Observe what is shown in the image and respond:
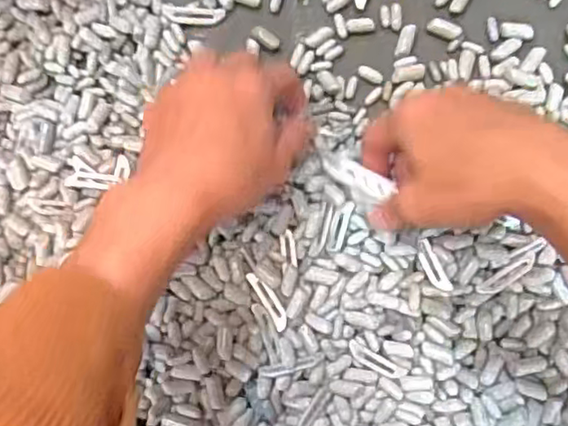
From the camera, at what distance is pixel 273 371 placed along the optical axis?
369 millimetres

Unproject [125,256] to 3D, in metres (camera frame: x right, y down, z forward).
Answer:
(-0.066, 0.018, 0.257)

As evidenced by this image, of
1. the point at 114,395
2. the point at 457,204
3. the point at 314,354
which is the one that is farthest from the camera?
the point at 314,354

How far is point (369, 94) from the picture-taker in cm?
41.6

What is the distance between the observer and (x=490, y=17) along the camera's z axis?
1.361 feet

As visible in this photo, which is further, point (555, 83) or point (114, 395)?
point (555, 83)

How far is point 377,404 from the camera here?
0.378 m

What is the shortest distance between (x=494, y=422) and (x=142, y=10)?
0.344 metres

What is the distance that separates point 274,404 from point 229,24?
0.249 m

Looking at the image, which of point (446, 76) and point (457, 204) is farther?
point (446, 76)

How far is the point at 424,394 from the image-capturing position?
377 millimetres

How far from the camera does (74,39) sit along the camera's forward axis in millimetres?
419

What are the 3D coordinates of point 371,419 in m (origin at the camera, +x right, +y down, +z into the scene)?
(0.054, 0.127, 0.378)

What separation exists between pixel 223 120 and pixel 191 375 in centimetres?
15.9

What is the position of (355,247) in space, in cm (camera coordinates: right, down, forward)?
(4.4, 2.2, 39.2)

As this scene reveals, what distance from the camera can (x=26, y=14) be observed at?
1.392 ft

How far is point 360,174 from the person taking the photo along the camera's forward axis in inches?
14.42

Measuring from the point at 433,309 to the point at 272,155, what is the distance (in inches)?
5.60

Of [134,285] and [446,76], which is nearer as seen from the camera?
[134,285]

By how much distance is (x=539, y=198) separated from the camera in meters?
0.250

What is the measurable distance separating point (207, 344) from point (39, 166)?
162 millimetres

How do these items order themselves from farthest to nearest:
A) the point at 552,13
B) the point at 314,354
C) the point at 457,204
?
the point at 552,13 > the point at 314,354 > the point at 457,204

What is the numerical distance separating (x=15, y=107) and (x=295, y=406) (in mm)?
270
